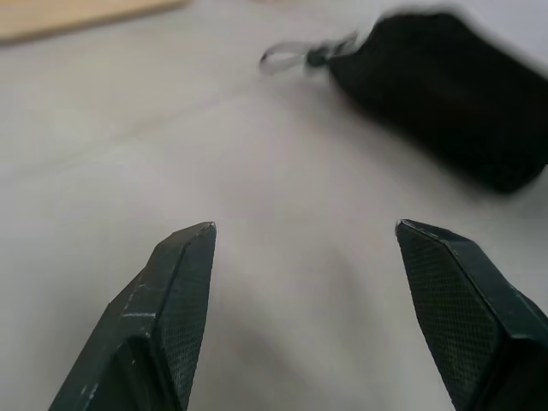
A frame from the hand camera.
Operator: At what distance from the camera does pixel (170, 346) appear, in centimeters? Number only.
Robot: 6.2
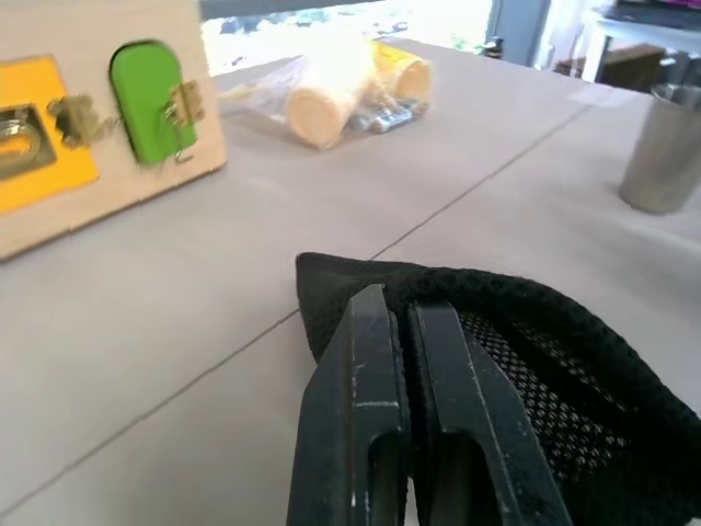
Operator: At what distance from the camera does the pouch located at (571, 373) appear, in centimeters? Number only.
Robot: 9.6
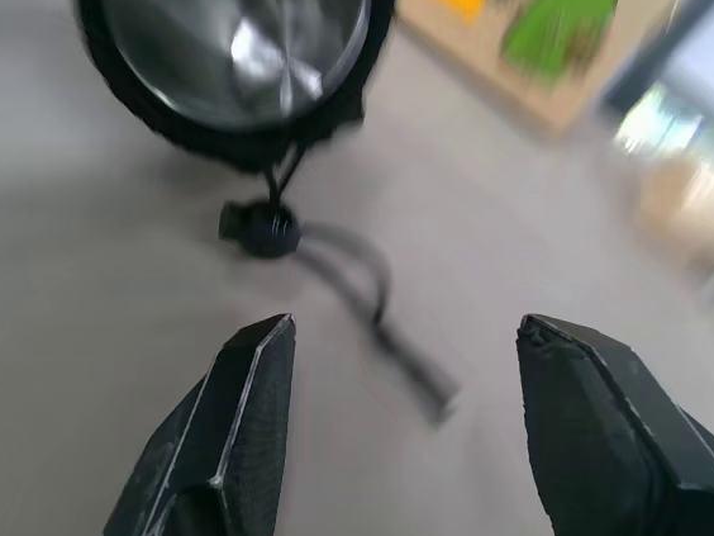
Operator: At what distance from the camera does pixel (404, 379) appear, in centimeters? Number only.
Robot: 12.9
